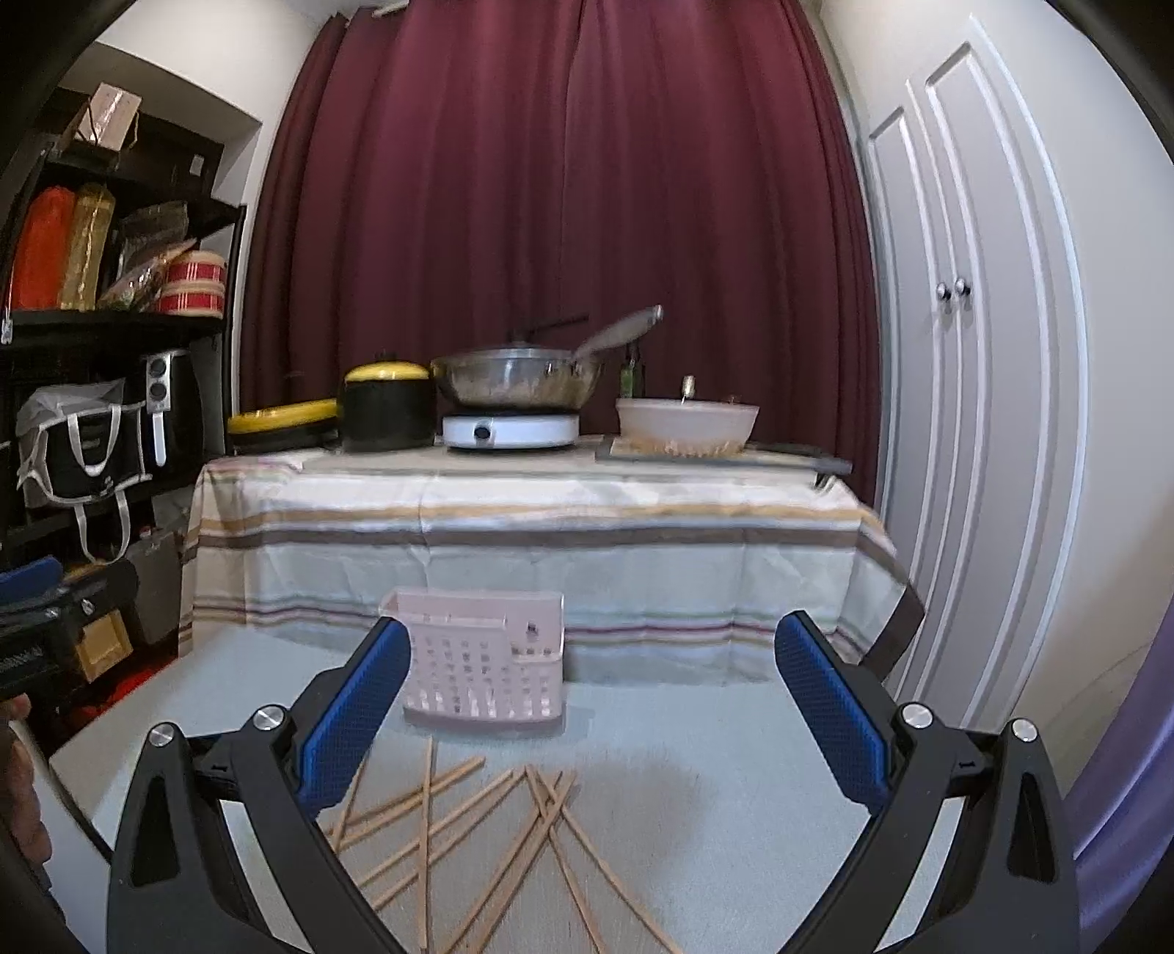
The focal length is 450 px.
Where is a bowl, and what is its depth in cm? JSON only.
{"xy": [682, 428], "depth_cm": 63.8}
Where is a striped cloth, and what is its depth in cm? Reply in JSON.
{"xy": [674, 568], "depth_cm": 59.0}
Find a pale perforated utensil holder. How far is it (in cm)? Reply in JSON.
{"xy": [486, 654], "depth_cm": 40.4}
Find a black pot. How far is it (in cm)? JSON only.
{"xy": [389, 398], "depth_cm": 76.5}
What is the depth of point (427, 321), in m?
1.09
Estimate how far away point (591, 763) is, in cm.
39.1
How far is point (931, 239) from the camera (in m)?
0.66
